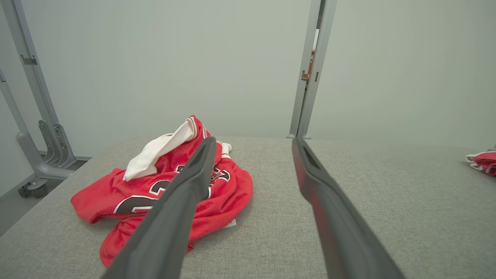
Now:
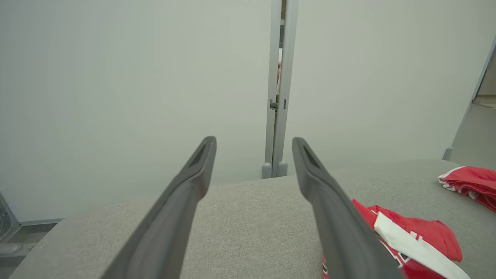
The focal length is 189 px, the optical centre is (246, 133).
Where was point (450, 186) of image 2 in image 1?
[478, 165]
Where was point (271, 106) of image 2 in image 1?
[302, 79]
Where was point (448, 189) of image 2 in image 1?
[475, 168]
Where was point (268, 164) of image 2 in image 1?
[292, 136]
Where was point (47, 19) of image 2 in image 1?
out of view
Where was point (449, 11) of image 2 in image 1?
out of view
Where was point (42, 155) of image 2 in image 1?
[99, 102]
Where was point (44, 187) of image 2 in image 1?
[97, 130]
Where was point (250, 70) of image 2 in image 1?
[286, 40]
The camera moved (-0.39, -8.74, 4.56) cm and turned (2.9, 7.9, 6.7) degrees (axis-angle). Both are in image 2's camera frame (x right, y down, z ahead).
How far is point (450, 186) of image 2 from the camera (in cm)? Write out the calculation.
Match in image 1: (478, 165)
Lens distortion: too large to triangulate
Depth ≈ 41.3 cm
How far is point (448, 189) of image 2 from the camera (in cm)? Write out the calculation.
Match in image 1: (475, 168)
Lens distortion: too large to triangulate
Depth ≈ 42.0 cm
